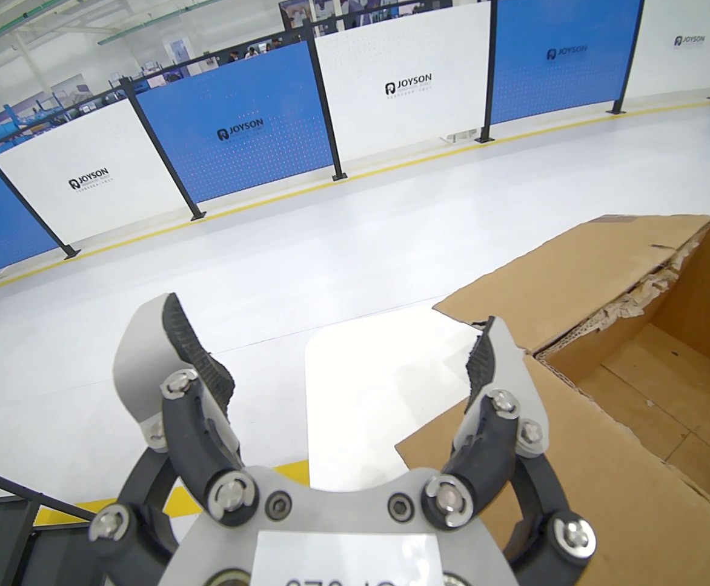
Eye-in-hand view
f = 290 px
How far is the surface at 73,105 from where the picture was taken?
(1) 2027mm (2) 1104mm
(1)
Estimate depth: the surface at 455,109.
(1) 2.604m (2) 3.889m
(1)
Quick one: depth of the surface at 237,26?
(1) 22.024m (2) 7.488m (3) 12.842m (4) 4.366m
(4)
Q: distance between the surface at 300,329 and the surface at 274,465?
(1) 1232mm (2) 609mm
(2)
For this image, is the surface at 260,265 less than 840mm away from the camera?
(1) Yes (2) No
(2)
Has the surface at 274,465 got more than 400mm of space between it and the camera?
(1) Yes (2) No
(1)
